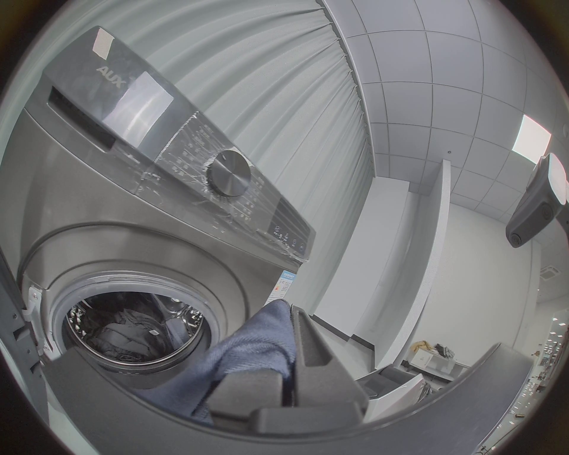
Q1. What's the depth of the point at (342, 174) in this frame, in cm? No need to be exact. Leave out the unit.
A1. 167

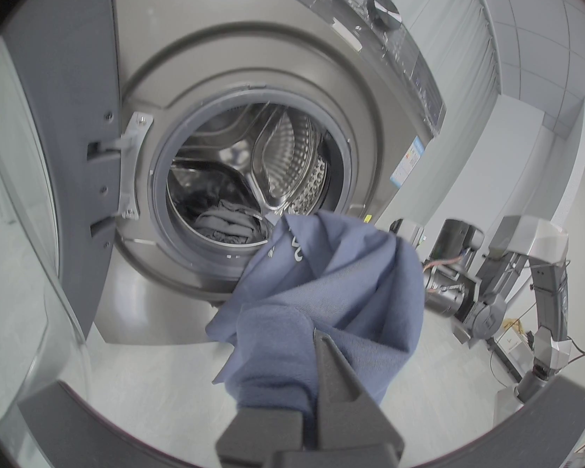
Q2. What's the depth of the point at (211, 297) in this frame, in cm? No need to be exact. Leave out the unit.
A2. 34

